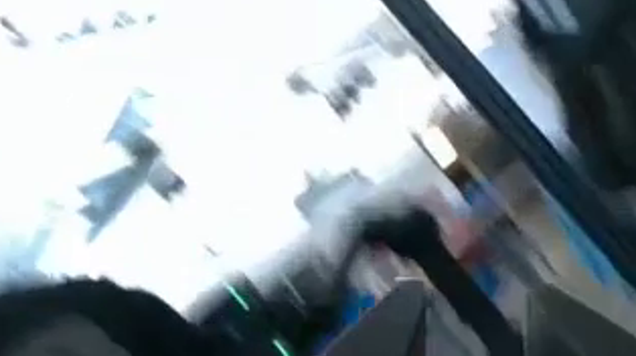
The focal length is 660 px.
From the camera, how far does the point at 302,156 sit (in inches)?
178.09

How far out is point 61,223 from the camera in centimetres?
411.3

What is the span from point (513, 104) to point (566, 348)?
76.4 centimetres

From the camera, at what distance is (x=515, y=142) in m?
0.804

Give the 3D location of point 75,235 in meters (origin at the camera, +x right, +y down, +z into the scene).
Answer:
(-1.406, 0.347, 4.146)

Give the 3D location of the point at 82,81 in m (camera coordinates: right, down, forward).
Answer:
(-1.196, -0.493, 3.641)

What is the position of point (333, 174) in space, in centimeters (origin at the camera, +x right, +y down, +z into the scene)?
(12.1, -1.9, 462.3)

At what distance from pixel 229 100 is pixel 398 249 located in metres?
3.464

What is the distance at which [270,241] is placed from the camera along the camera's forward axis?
14.625 feet

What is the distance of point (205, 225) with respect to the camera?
14.161 feet

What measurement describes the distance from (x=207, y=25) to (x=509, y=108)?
323.2 cm

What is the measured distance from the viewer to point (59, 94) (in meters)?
3.613

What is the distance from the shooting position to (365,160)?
4.617 meters

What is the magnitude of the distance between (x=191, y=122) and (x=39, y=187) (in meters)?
0.899

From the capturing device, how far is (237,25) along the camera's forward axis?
3.946m

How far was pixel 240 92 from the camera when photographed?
425.4 centimetres

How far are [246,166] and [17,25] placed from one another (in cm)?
161.6
